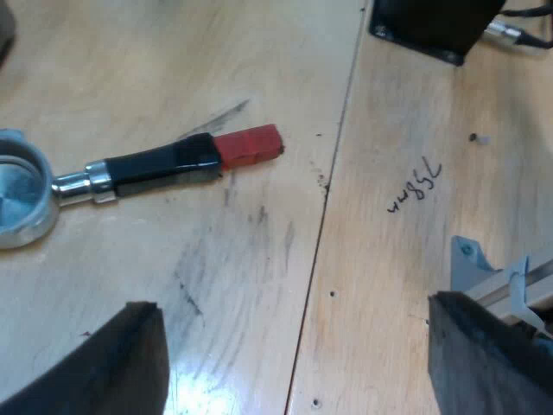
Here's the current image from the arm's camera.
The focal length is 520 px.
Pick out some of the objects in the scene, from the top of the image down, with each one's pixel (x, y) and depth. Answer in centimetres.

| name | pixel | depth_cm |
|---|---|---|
| black metal base | [377, 27] | 47.4 |
| aluminum profile bracket | [470, 267] | 38.3 |

